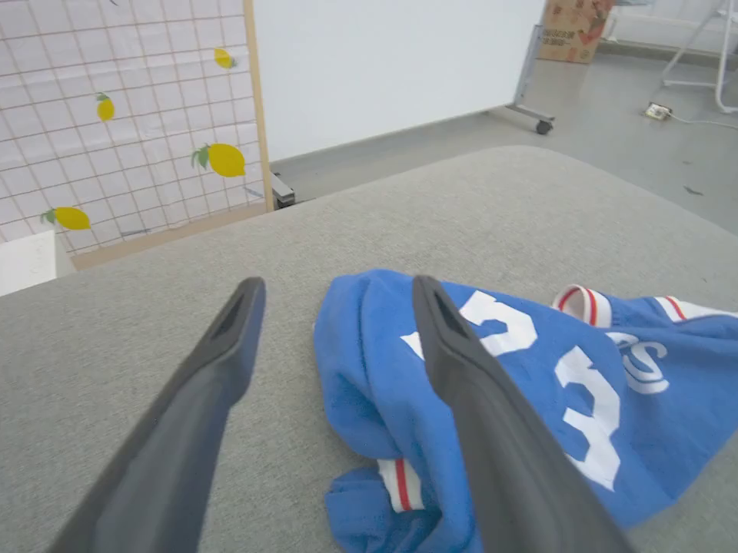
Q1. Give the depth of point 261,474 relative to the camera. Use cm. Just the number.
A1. 19.3

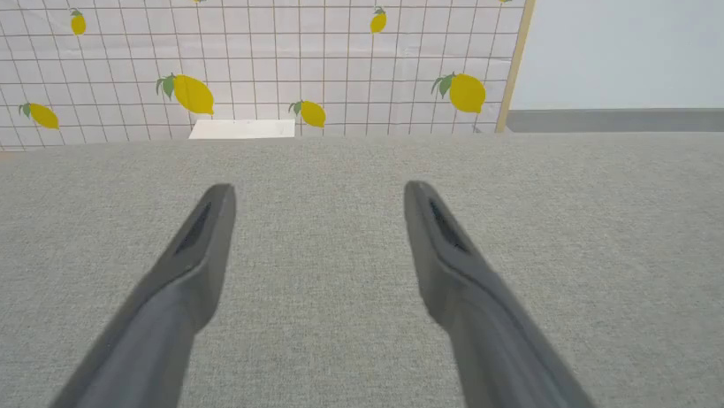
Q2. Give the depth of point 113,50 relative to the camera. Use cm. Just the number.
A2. 73.5

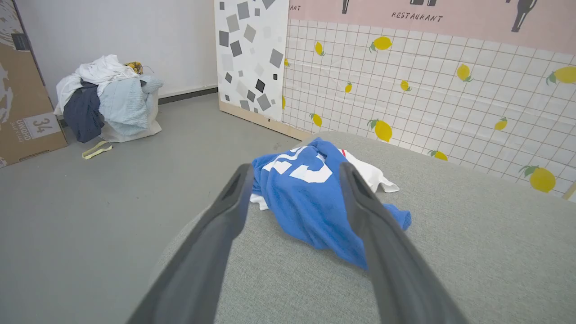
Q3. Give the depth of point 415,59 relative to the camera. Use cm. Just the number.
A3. 78.0

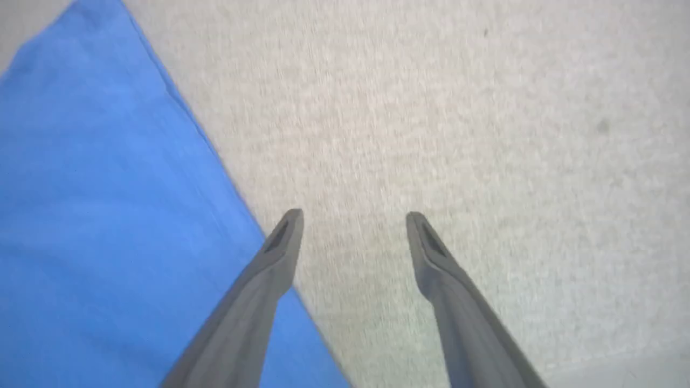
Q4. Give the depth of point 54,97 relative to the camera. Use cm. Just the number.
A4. 15.9

